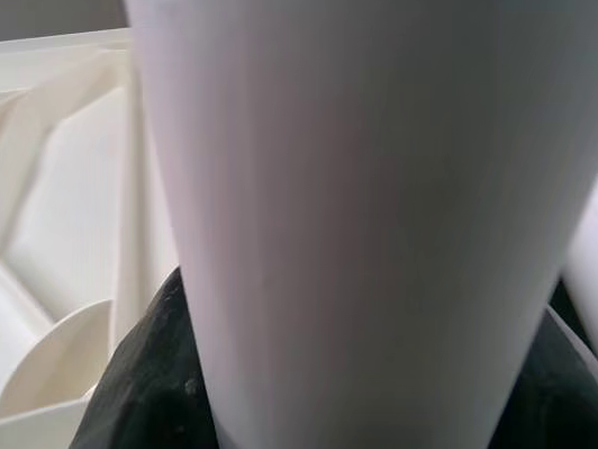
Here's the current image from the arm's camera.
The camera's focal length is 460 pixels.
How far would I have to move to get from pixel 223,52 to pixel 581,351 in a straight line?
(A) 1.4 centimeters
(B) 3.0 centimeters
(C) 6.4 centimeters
(C) 6.4 centimeters
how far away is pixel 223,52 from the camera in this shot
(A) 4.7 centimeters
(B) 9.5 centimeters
(A) 4.7 centimeters
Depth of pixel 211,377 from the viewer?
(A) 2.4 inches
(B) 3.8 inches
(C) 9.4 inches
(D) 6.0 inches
(A) 2.4 inches
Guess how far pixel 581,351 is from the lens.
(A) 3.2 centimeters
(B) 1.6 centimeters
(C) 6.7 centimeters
(C) 6.7 centimeters
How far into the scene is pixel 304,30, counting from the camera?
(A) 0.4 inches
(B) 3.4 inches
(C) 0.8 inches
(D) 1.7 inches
(D) 1.7 inches
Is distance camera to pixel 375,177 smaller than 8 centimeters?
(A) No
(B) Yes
(B) Yes
